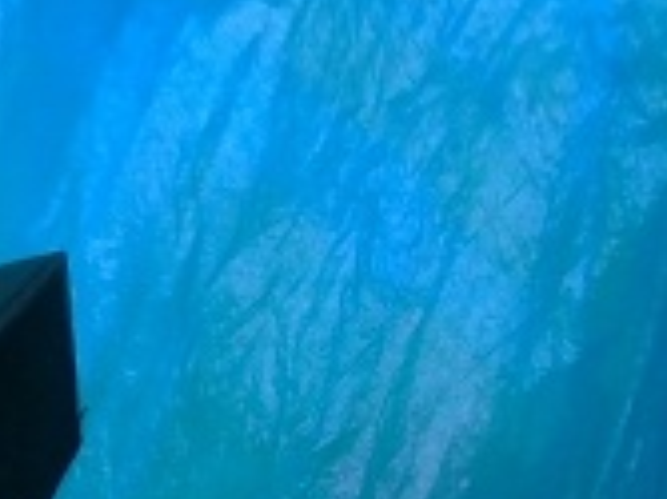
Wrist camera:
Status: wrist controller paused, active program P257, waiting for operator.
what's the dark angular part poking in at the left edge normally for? gripping and holding objects
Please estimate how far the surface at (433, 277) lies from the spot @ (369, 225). Approx. 1.3 centimeters
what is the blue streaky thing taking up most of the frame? a wrinkled-looking blue surface, exact item unclear
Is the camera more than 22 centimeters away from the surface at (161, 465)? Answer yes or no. No
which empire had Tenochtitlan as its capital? the Aztec Empire
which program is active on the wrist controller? P257
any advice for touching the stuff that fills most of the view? Go in slowly with light contact, since it looks creased and might snag or tear.
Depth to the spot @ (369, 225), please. Approx. 11.3 centimeters
